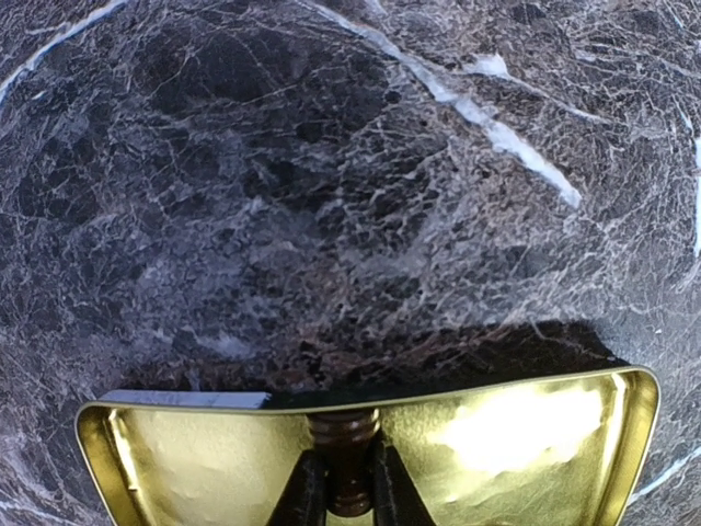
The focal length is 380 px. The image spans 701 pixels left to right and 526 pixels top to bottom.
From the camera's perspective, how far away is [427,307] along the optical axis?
0.09 m

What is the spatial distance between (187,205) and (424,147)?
0.199 ft

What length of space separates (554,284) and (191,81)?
109 mm

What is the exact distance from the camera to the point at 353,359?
94 mm

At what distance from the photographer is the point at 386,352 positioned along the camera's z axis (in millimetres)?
93

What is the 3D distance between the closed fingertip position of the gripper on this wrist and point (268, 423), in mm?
25

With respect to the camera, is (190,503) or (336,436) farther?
(190,503)

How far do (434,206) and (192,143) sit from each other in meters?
0.06

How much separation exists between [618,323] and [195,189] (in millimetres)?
123

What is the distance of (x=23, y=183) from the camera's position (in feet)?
0.30

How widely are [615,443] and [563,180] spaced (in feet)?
0.29

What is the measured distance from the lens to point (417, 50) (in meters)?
0.08

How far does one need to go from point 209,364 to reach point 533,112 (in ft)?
0.36

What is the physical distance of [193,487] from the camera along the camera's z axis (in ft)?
0.33

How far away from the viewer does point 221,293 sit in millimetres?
93

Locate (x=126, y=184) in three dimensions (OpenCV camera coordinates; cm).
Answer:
(-5.9, -2.2, 9.0)

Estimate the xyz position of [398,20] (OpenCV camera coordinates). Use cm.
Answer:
(1.4, -6.1, 8.0)

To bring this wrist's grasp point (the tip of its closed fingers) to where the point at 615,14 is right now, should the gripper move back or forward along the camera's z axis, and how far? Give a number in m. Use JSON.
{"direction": "back", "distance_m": 0.018}

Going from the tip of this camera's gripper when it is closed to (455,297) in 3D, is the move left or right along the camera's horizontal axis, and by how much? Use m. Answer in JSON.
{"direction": "right", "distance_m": 0.026}

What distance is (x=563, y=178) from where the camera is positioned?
8.4 centimetres

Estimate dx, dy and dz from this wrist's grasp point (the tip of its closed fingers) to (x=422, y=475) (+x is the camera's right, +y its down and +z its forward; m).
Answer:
(0.021, 0.007, 0.003)

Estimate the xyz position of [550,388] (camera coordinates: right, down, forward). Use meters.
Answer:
(0.058, 0.035, 0.090)

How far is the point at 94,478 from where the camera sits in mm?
91
